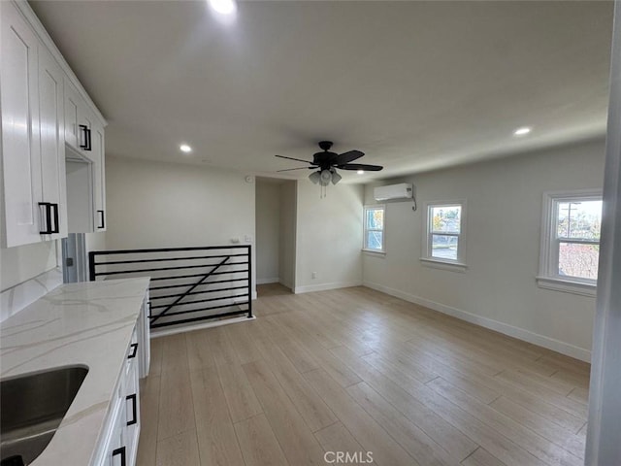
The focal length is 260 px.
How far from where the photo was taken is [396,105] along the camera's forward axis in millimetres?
2029

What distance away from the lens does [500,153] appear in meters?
3.31

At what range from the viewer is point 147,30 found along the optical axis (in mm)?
1304

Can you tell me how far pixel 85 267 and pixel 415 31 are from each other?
3630mm

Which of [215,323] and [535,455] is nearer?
[535,455]

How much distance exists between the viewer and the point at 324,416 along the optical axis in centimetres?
203

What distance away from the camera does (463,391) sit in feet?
7.65

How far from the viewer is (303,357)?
2867 millimetres

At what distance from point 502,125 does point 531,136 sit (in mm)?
567

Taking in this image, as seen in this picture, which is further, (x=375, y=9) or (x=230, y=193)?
(x=230, y=193)

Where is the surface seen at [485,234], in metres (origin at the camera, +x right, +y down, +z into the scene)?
(2.49, 0.02, 3.73)

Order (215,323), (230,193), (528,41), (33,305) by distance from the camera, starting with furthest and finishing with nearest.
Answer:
(230,193) > (215,323) > (33,305) > (528,41)

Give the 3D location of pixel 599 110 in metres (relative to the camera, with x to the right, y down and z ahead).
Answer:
(2.23, -0.95, 2.03)

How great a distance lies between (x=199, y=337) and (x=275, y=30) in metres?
3.34

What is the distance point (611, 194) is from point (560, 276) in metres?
3.71

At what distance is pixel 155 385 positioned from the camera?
2.36 m

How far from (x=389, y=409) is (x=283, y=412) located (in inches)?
33.4

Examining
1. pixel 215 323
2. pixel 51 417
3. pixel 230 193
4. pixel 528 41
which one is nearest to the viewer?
pixel 51 417

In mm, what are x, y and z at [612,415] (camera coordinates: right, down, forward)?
(454, 273, 395)

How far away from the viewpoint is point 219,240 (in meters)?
4.52

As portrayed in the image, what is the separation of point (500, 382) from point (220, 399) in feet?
8.42

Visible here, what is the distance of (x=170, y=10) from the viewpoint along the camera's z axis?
1178 millimetres

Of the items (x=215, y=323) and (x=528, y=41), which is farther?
(x=215, y=323)
